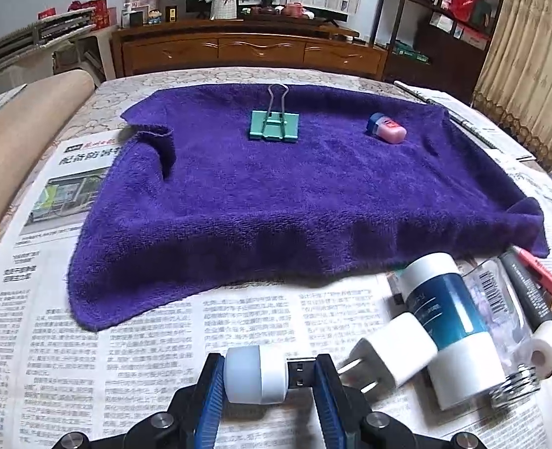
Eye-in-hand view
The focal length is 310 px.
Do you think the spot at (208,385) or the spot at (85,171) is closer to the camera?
the spot at (208,385)
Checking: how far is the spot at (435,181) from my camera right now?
about 0.258 m
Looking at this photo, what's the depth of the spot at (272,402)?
about 0.097 m
